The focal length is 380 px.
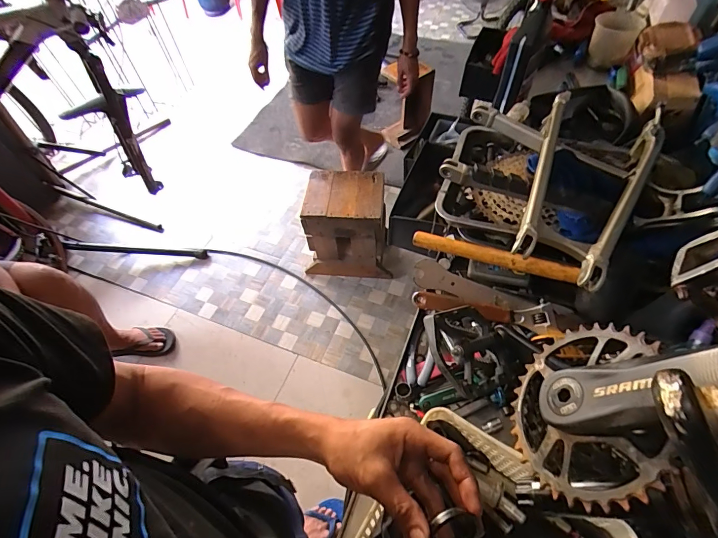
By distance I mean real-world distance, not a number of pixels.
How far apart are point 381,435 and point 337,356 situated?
1168 mm

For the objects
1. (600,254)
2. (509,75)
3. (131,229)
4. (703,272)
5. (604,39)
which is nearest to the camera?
(703,272)

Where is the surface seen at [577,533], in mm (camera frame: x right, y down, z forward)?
(256, 311, 442)

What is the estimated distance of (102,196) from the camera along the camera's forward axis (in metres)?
2.120

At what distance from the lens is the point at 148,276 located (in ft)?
5.738

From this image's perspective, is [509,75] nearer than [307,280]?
Yes

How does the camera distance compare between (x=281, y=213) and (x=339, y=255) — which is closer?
(x=339, y=255)

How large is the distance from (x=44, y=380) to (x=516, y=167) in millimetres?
678

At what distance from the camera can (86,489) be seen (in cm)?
21.0

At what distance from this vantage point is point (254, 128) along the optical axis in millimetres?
2323

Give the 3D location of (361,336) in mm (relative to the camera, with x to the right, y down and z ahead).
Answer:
(11, 279, 1557)

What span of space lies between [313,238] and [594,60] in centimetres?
104.7

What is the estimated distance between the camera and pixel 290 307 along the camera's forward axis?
163.0 cm

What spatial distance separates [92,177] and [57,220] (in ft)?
1.179

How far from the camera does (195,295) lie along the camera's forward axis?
167.1 cm

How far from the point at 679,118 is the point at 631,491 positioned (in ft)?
2.868

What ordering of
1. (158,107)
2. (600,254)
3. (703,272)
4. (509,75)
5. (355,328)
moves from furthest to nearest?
(158,107) > (355,328) > (509,75) > (600,254) > (703,272)

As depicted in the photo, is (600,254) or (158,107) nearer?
(600,254)

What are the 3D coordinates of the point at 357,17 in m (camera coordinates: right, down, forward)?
(-0.005, -0.745, 1.114)

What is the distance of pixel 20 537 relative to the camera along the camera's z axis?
6.69 inches

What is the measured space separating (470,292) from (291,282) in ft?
3.911

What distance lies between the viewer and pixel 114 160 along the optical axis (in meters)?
2.145

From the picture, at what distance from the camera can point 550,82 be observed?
0.988 metres
